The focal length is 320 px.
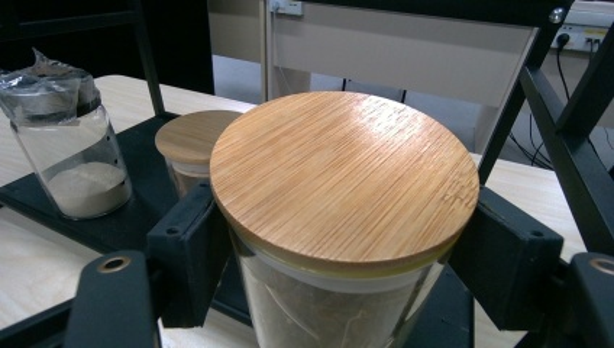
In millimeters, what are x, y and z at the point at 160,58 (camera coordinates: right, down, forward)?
(-563, -450, 1204)

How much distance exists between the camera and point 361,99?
89 mm

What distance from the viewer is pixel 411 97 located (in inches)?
93.18

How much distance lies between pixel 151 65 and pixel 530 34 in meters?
1.411

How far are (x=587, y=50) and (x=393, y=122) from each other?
154.0 cm

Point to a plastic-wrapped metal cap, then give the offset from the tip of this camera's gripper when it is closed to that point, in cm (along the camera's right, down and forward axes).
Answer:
(47, 99), offset (-17.4, -5.7, 8.6)

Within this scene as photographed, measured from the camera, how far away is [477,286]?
0.251ft

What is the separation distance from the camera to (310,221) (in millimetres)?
55

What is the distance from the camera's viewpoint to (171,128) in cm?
20.6

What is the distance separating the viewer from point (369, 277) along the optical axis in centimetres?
5.3

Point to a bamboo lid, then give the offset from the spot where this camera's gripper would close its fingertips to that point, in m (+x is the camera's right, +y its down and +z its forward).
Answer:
[345, 174], offset (-0.001, -0.008, -0.047)

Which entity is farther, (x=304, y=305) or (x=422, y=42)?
(x=422, y=42)

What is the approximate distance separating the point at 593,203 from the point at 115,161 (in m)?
0.290

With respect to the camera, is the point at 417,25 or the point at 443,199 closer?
the point at 443,199

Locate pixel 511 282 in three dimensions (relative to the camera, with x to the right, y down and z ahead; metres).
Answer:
(0.043, 0.022, 0.065)

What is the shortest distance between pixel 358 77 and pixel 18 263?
153.5cm

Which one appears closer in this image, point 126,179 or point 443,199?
point 443,199

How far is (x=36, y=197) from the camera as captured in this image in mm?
273

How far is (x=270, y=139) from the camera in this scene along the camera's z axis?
73mm
